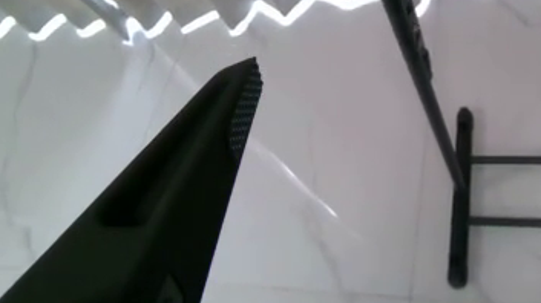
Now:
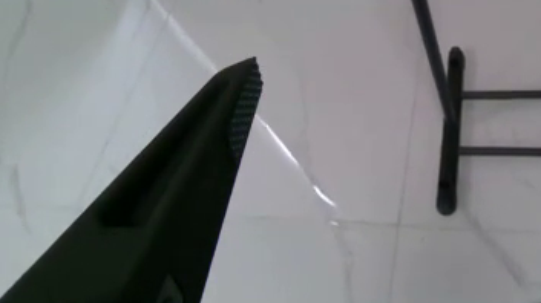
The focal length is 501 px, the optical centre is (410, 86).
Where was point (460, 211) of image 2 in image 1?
[471, 285]
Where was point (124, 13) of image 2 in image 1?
[128, 65]
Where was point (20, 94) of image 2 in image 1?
[27, 150]
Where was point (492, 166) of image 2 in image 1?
[504, 237]
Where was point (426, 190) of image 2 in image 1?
[437, 262]
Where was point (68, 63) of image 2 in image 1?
[73, 117]
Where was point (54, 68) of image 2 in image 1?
[59, 122]
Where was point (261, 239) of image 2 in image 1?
out of view
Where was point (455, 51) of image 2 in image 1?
[464, 112]
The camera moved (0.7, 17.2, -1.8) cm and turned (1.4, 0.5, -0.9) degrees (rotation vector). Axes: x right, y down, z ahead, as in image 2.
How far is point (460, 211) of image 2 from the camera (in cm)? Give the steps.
Match in image 1: (471, 285)
Lens distortion: small
Corrected for the turn = (471, 285) rotated by (-1.4, -0.5, 0.9) degrees = (464, 300)
Disparity in y = 300 - 211 = 89 px
Pixels from centre = 300 - 86 = 214 px
Depth = (focal length * move down - pixels from centre * move ahead) / disparity = (501 * 17.2 - 214 * (-1.8)) / 89 = (8617.2 - (-385.2)) / 89 = 9002.4 / 89 = 101.2 cm
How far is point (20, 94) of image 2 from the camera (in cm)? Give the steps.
Match in image 1: (27, 150)
Lens distortion: too large to triangulate
Estimated depth ~ 136.8 cm
